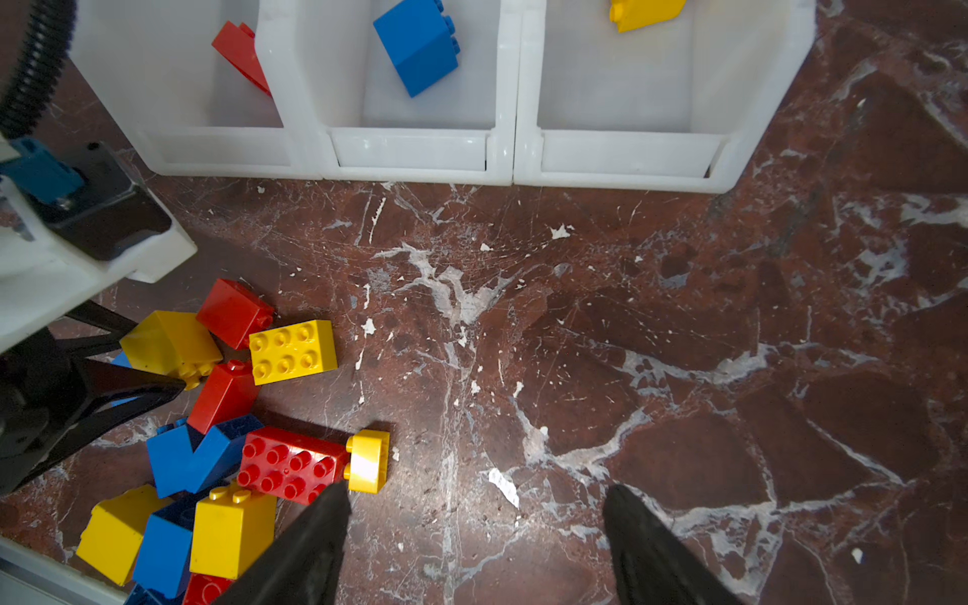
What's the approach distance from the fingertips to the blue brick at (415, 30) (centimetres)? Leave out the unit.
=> 19.2
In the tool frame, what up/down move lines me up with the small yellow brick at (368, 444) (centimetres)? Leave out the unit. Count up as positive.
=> -8.4
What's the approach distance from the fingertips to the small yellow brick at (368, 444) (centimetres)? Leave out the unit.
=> 9.4
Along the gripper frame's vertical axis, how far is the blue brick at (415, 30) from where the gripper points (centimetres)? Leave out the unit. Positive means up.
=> 13.3
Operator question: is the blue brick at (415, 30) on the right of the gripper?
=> no
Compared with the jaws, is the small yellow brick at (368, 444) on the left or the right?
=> left
